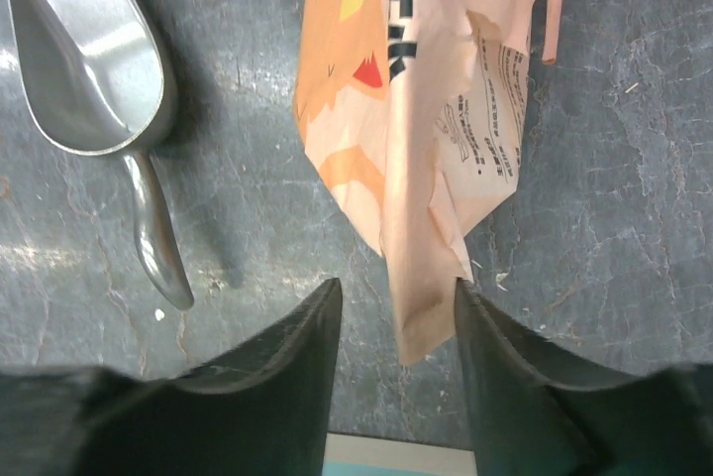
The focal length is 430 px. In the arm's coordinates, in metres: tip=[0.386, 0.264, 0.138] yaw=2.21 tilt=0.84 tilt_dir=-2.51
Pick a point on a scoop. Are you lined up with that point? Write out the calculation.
Scoop: at (100, 89)
Where the gripper would land, going straight down: (397, 289)
Gap right in the picture ≈ -0.190 m
Gap up in the picture ≈ 0.109 m
Picture right, in the arm's axes = (cos(yaw), sin(yaw)) = (cos(2.21), sin(2.21)) = (-0.597, 0.803)
Picture up, in the arm's axes = (-sin(yaw), cos(yaw)) = (-0.803, -0.597)
Move = gap right · picture right + gap up · picture up = -0.190 · (-0.597, 0.803) + 0.109 · (-0.803, -0.597) = (0.026, -0.218) m
Target = tip + move = (0.386, 0.264) + (0.026, -0.218) = (0.412, 0.046) m
Distance to move = √(0.026² + (-0.218)²) = 0.220 m
Lined up (within 0.02 m)? 0.220 ≥ 0.02, so no
